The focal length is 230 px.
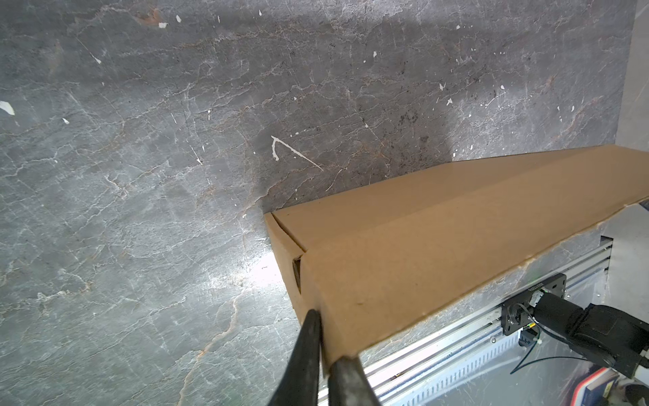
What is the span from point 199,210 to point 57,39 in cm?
16.2

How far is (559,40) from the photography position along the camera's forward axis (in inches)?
15.32

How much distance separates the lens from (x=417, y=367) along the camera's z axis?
395mm

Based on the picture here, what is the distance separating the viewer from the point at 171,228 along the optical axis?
0.227m

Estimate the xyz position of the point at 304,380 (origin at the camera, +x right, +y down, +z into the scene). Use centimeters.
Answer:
(-0.5, 4.9, 6.3)

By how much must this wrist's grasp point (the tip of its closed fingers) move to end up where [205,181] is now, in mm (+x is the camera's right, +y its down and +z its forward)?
(-119, -61, 137)

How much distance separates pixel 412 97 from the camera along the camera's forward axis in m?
0.301

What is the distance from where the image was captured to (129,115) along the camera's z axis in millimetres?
201

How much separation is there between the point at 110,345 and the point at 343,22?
15.58 inches

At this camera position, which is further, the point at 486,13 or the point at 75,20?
the point at 486,13

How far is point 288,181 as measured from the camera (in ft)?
0.856

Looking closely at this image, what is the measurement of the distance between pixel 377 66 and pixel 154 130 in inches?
9.77

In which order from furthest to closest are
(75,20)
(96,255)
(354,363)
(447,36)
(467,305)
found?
(467,305) → (447,36) → (96,255) → (75,20) → (354,363)

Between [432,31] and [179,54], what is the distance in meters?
0.296

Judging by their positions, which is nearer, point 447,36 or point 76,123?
point 76,123

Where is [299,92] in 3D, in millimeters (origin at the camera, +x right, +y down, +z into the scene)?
(-27, -102, 249)

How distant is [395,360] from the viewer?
372 millimetres

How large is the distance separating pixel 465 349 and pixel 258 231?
0.456 m

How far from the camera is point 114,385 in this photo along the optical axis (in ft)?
0.763

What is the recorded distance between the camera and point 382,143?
0.297 m

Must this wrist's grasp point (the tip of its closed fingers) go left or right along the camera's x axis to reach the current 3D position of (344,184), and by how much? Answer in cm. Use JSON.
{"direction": "right", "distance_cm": 2.7}

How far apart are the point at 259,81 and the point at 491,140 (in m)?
0.365

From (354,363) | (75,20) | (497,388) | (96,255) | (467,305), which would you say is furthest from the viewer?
(497,388)

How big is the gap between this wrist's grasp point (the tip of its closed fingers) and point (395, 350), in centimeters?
35.3

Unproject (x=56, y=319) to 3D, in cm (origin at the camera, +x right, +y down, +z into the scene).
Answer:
(-24.3, 10.8, 20.7)

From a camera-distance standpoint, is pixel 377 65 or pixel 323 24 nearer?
pixel 323 24

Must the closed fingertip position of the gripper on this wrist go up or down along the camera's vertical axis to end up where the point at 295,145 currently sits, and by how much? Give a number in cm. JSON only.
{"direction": "up", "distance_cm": 10.1}
